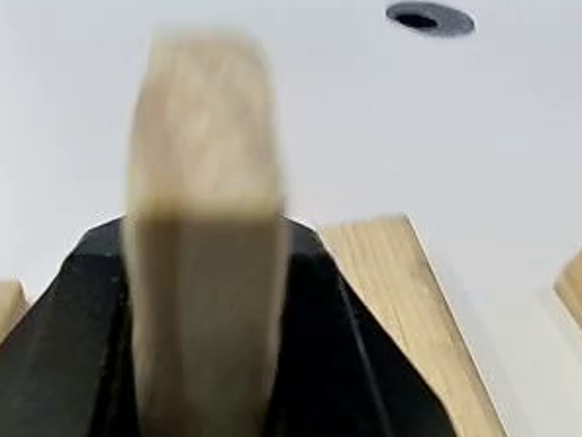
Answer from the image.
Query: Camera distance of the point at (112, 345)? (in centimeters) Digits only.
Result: 6.2
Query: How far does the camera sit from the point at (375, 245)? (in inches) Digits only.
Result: 8.6
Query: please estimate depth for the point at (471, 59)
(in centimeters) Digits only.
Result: 37.7
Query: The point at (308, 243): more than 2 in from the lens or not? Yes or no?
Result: Yes
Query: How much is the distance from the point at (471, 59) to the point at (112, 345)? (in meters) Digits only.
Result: 0.358
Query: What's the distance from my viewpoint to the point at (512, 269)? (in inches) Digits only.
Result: 9.8
